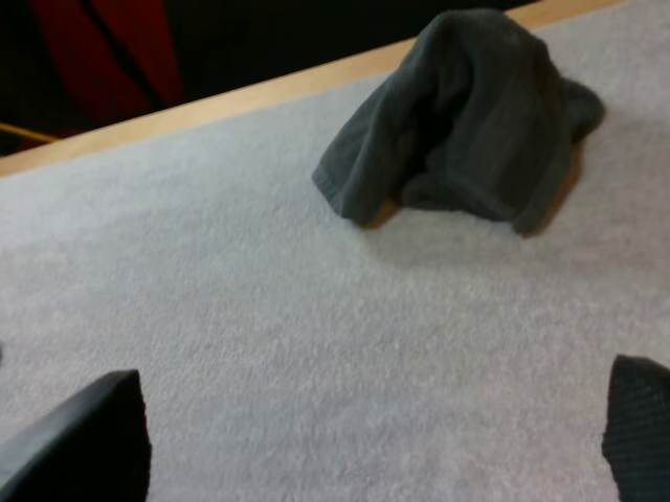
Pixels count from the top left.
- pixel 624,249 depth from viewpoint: 39.2 centimetres.
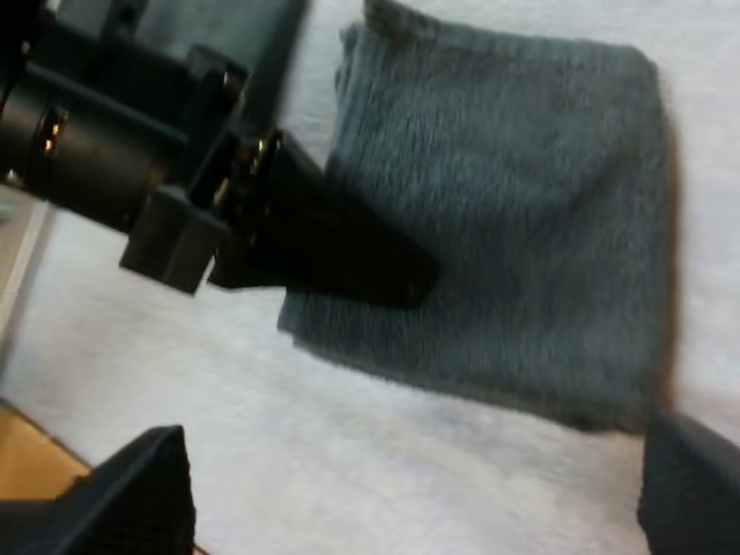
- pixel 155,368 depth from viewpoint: 48.6 centimetres.
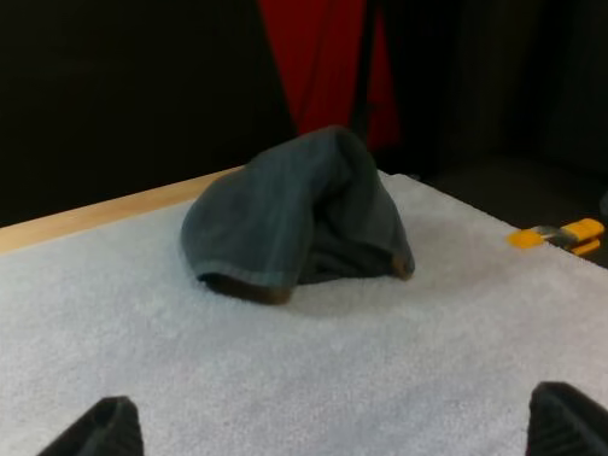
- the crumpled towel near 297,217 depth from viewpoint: 67.7 centimetres.
